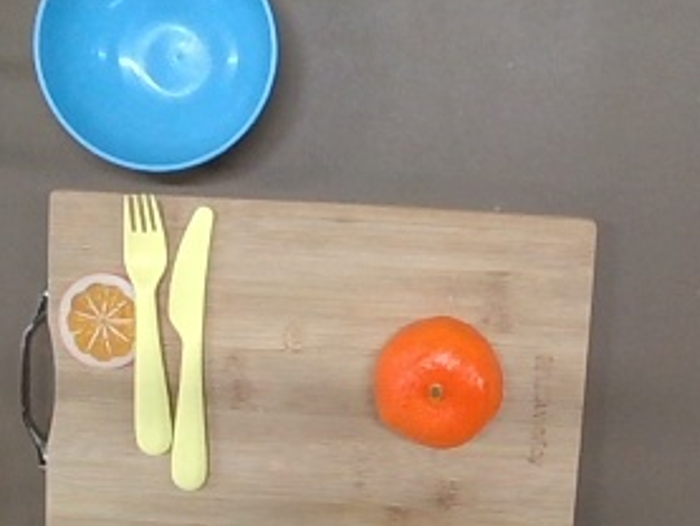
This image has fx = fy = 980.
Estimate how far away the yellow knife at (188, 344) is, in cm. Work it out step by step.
Actual size ≈ 17.0 cm
Edge pixels: (184, 489), (192, 213)
Size in pixels = √((192 − 184)² + (489 − 213)²) = 276 px
Distance = focal length × actual size / size in pixels = 980 × 17.0 / 276 = 60.4 cm
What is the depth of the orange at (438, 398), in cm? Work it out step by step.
Actual size ≈ 7.3 cm
Edge pixels: (438, 317), (438, 446)
Size in pixels = 446 − 317 = 129 px
Distance = focal length × actual size / size in pixels = 980 × 7.3 / 129 = 55.5 cm
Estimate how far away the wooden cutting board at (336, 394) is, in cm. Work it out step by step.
Actual size ≈ 32.2 cm
Edge pixels: (56, 380), (579, 407)
Size in pixels = √((579 − 56)² + (407 − 380)²) = 524 px
Distance = focal length × actual size / size in pixels = 980 × 32.2 / 524 = 60.2 cm
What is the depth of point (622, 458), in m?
0.619
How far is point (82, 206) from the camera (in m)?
0.591
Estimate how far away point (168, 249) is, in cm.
59.1
